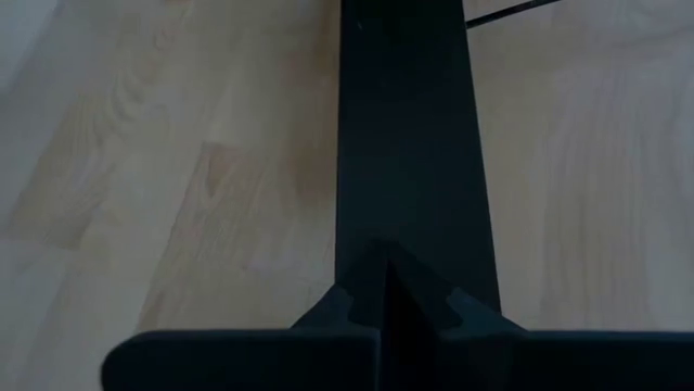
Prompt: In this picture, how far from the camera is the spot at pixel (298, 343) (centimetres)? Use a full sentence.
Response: Relative to the camera, the spot at pixel (298, 343) sits at a depth of 3.5 centimeters.

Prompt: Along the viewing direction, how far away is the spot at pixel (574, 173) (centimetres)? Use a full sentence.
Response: The spot at pixel (574, 173) appears at a camera distance of 14.6 centimeters.

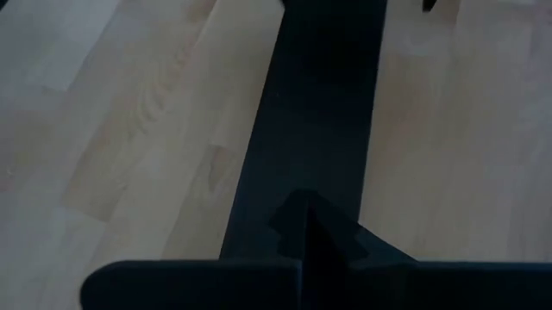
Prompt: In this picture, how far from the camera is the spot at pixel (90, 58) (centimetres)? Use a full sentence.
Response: Relative to the camera, the spot at pixel (90, 58) sits at a depth of 19.5 centimeters.

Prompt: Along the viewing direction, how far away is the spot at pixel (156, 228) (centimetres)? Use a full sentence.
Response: The spot at pixel (156, 228) appears at a camera distance of 15.9 centimeters.

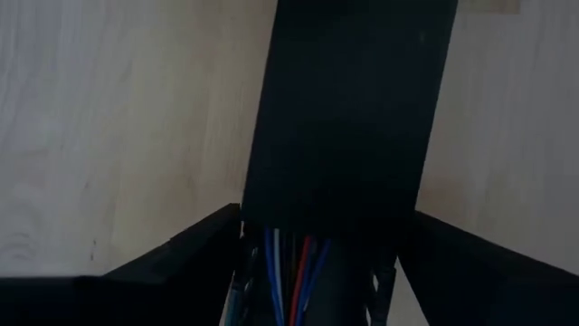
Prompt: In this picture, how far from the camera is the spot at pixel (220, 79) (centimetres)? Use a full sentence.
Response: Relative to the camera, the spot at pixel (220, 79) sits at a depth of 13.8 centimeters.

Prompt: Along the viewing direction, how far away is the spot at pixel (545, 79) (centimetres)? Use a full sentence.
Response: The spot at pixel (545, 79) appears at a camera distance of 11.7 centimeters.

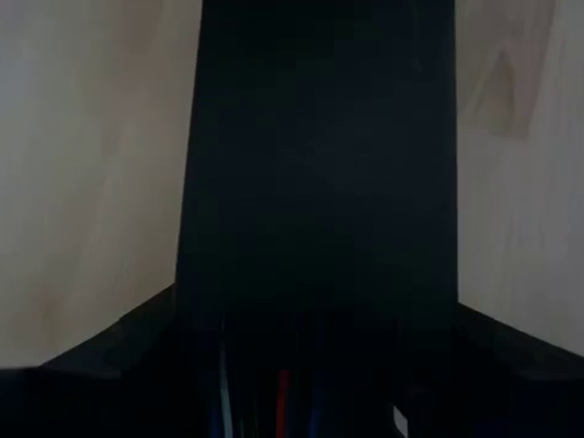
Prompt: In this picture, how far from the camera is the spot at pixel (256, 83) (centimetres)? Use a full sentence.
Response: Relative to the camera, the spot at pixel (256, 83) sits at a depth of 8.1 centimeters.

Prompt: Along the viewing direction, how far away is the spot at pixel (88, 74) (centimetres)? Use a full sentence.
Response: The spot at pixel (88, 74) appears at a camera distance of 13.0 centimeters.

